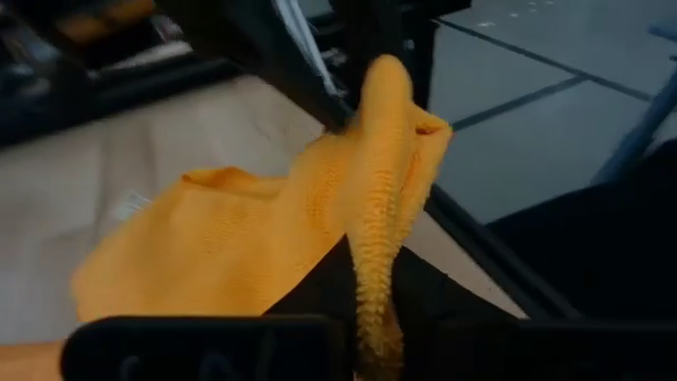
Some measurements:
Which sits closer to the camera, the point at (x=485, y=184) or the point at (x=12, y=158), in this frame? the point at (x=12, y=158)
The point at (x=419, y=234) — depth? 0.20 m
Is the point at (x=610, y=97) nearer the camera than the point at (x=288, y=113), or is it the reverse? the point at (x=288, y=113)
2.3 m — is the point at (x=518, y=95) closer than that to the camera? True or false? true
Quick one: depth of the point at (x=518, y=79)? 1.88 m
